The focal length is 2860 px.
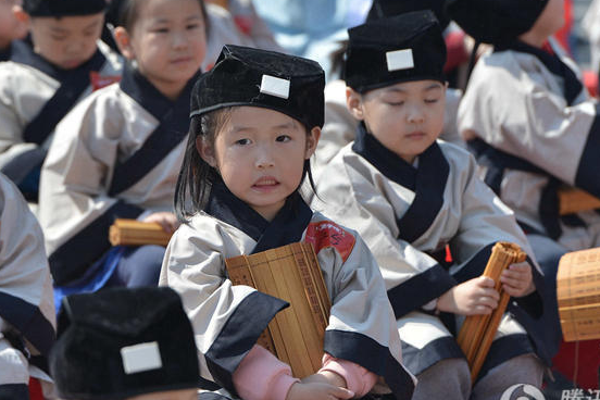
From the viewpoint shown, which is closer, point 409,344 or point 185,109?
point 409,344

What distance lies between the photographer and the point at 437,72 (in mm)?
7721

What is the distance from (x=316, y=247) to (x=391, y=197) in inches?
33.3

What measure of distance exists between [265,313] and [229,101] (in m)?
0.57

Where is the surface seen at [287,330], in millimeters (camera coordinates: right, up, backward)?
(-30, -310, -6781)

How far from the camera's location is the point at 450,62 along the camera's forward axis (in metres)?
10.8

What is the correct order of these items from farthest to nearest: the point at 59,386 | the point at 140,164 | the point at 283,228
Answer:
the point at 140,164, the point at 283,228, the point at 59,386

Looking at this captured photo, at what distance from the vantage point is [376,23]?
7869 mm

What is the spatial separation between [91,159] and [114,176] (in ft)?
0.38

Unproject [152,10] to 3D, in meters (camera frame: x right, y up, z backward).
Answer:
(-0.45, 0.59, -8.82)

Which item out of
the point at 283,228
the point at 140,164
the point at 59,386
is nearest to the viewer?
the point at 59,386

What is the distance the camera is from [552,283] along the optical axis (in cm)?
850

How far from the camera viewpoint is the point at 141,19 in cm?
886

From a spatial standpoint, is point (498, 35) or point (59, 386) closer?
point (59, 386)

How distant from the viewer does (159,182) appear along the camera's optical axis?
8913mm

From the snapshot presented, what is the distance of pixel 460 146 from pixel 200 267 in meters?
2.31

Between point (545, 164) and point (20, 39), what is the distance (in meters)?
2.50

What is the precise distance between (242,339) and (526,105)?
8.63 feet

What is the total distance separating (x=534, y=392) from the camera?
295 inches

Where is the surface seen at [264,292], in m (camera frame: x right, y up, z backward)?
(-0.08, -0.22, -6.71)

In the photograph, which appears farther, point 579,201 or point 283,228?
point 579,201

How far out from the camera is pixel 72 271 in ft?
29.2

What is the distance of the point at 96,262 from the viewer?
886cm
